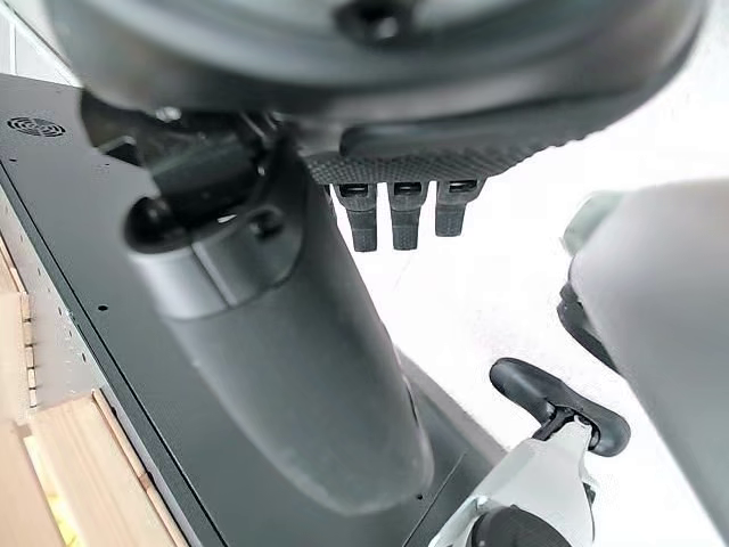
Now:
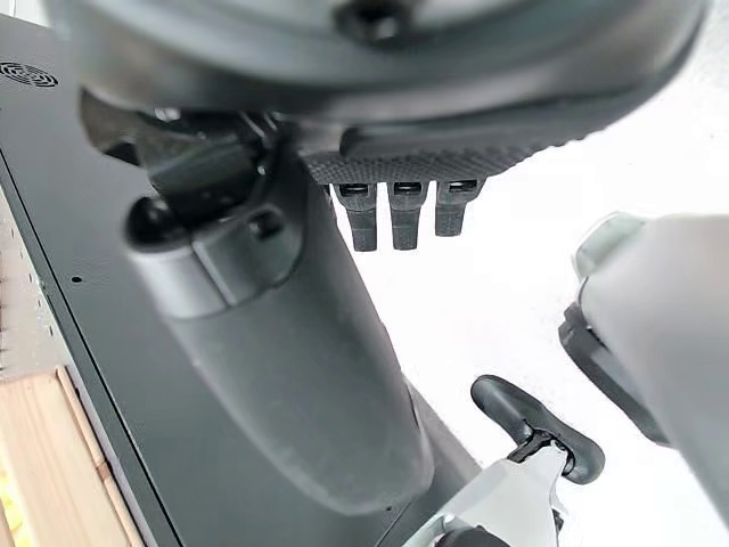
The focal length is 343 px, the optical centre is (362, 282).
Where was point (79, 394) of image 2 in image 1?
[115, 413]
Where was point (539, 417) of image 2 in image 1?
[560, 394]
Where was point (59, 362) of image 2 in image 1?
[95, 386]
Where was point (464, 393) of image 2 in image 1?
[482, 379]
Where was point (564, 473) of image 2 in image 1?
[590, 447]
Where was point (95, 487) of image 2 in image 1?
[138, 495]
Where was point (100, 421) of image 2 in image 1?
[138, 435]
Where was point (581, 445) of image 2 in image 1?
[604, 417]
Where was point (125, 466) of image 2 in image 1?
[166, 475]
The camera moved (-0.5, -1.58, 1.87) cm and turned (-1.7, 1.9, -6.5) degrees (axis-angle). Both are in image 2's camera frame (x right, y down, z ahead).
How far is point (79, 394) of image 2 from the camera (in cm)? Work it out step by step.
In image 1: (115, 413)
Lens distortion: small
Corrected for the turn = (115, 413) rotated by (1.7, -1.9, 6.5) degrees = (87, 375)
Disparity in y = 375 - 394 = -19 px
Pixels from centre = 375 - 282 = 93 px
Depth = (focal length × move down - pixels from centre × move ahead) / disparity = (343 × (-1.58) - 93 × 1.87) / (-19) = (-541.94 - 173.91) / (-19) = -715.85 / (-19) = 37.7 cm
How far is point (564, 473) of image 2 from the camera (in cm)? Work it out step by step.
In image 1: (590, 447)
Lens distortion: small
Corrected for the turn = (590, 447) rotated by (1.7, -1.9, 6.5) degrees = (552, 455)
Disparity in y = 455 - 473 = -18 px
Pixels from centre = 455 - 282 = 173 px
Depth = (focal length × move down - pixels from centre × move ahead) / disparity = (343 × (-1.58) - 173 × 1.87) / (-18) = (-541.94 - 323.51) / (-18) = -865.45 / (-18) = 48.1 cm
